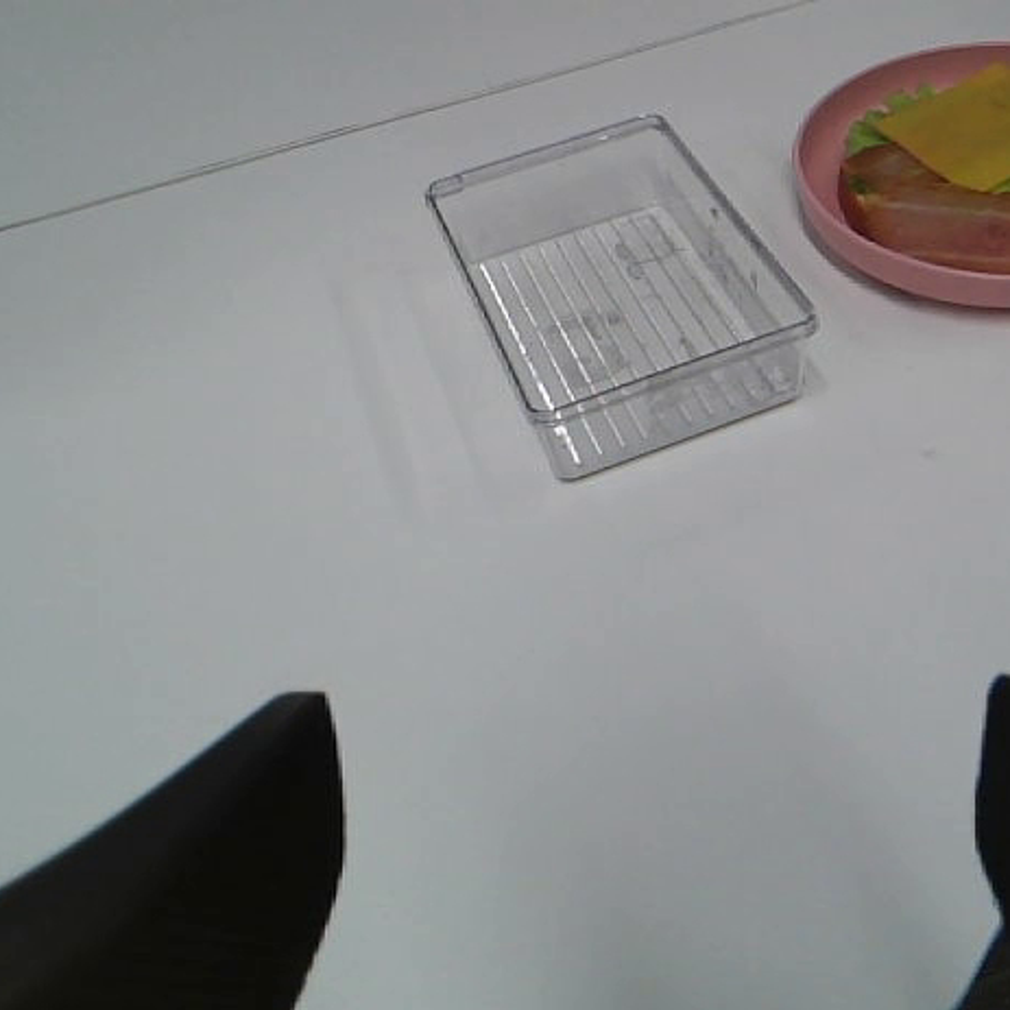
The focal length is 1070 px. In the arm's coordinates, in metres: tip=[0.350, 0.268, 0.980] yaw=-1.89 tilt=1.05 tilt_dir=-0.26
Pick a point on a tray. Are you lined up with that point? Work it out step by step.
Tray: at (620, 326)
Spot straight below the gripper: below the picture
Offset right in the picture ≈ -0.035 m
Offset up in the picture ≈ 0.349 m
Picture right, in the arm's axes = (cos(yaw), sin(yaw)) = (cos(-1.89), sin(-1.89)) = (-0.314, -0.949)
Picture up, in the arm's axes = (-sin(yaw), cos(yaw)) = (0.949, -0.314)
Move = offset right × picture right + offset up × picture up = -0.035 × (-0.314, -0.949) + 0.349 × (0.949, -0.314) = (0.342, -0.076) m
Target = tip + move = (0.350, 0.268) + (0.342, -0.076) = (0.692, 0.192) m
Length of the move = √(0.342² + (-0.076)²) = 0.350 m
Lined up (within 0.02 m)? 0.350 ≥ 0.02, so no
